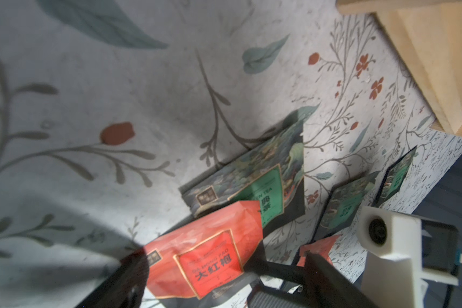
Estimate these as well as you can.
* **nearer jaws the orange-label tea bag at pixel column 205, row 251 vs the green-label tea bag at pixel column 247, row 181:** The orange-label tea bag
